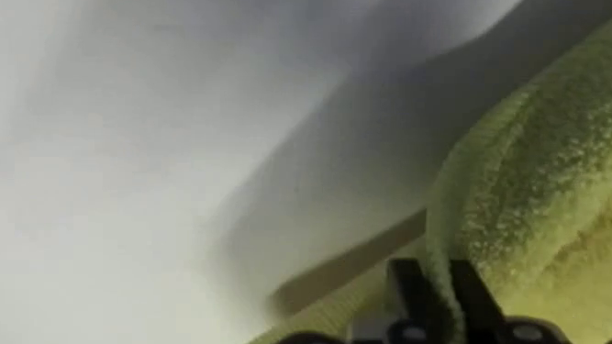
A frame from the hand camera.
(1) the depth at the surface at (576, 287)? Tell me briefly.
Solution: The depth of the surface at (576, 287) is 0.20 m.
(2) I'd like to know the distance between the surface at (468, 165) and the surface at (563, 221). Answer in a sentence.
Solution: The vector from the surface at (468, 165) to the surface at (563, 221) has a length of 0.03 m.
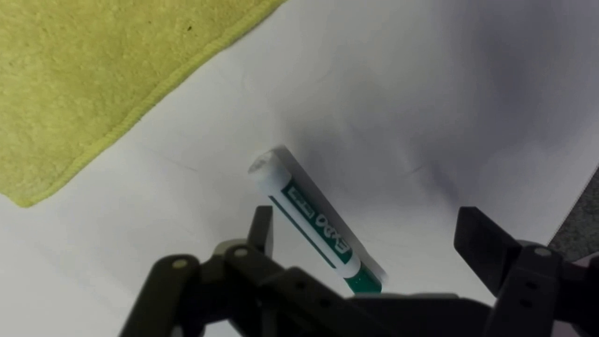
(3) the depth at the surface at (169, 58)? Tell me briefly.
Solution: The depth of the surface at (169, 58) is 0.17 m.
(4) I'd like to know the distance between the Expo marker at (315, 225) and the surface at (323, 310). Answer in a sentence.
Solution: The vector from the Expo marker at (315, 225) to the surface at (323, 310) has a length of 0.11 m.
